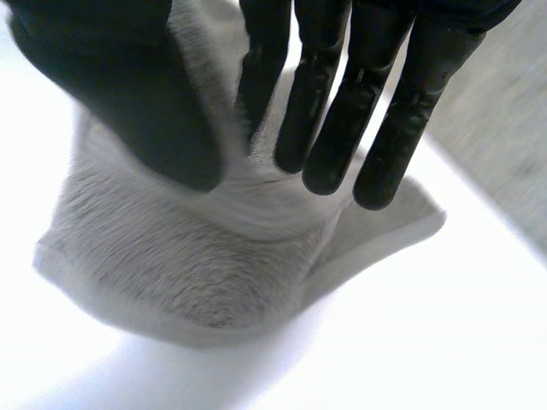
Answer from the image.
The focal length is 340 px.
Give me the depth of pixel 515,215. approximately 51.8 cm
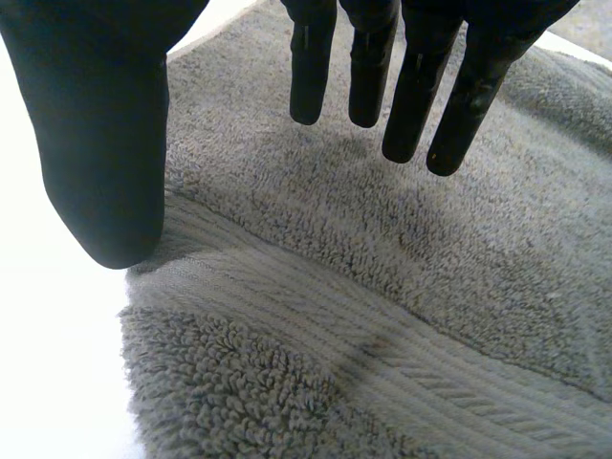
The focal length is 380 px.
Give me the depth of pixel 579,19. approximately 63.7 cm
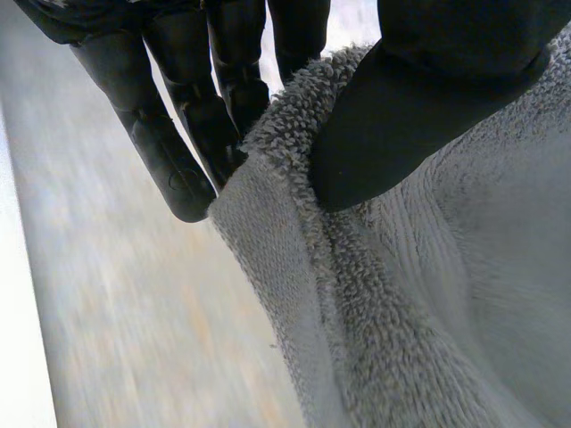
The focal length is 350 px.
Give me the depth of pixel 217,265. approximately 57.1 cm
